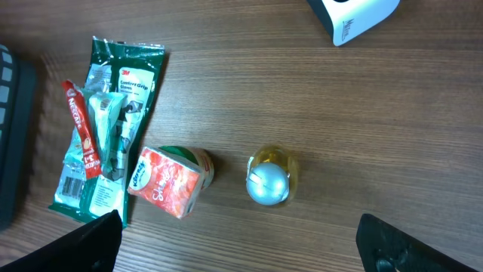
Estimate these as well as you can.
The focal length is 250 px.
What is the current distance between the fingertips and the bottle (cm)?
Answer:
Around 8.6 cm
